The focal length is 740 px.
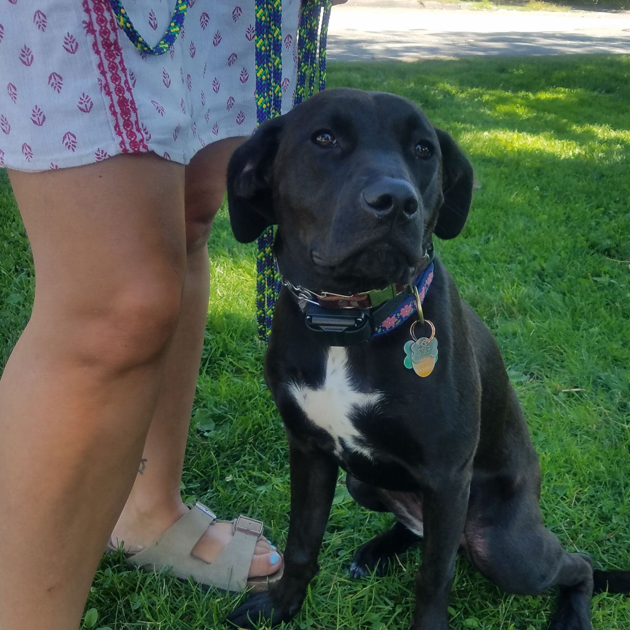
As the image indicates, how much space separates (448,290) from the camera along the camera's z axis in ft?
6.04

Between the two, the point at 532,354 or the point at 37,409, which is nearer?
the point at 37,409

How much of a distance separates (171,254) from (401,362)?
0.59 metres

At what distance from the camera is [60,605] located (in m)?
1.37

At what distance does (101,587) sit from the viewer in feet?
6.24

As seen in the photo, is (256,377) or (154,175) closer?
(154,175)

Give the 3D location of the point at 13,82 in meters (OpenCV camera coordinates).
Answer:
(-0.48, -0.37, 1.17)

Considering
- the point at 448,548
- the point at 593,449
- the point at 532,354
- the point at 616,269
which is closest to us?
the point at 448,548

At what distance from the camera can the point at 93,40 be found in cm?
118

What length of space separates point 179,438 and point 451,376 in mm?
786

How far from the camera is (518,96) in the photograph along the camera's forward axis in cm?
784

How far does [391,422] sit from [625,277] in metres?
2.63

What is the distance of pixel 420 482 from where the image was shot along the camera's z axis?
1.72 metres

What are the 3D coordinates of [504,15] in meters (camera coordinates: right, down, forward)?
(4.54, -7.19, 18.08)

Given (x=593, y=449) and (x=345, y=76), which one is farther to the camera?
(x=345, y=76)

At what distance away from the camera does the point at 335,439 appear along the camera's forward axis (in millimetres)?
1766

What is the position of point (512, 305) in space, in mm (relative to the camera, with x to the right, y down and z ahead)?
(939, -45, 3556)

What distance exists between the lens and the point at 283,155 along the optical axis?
1790mm

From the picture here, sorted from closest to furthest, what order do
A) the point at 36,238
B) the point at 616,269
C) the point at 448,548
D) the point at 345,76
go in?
the point at 36,238
the point at 448,548
the point at 616,269
the point at 345,76

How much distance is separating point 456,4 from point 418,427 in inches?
792

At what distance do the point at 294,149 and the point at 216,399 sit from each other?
121cm

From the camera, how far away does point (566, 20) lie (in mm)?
17610

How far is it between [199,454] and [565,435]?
1.30m
